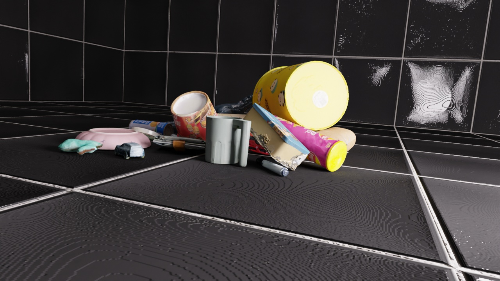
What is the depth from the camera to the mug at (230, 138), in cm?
81.1
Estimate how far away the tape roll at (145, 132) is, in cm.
105.6
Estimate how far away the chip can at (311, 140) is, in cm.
85.9
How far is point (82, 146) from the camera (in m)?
0.798
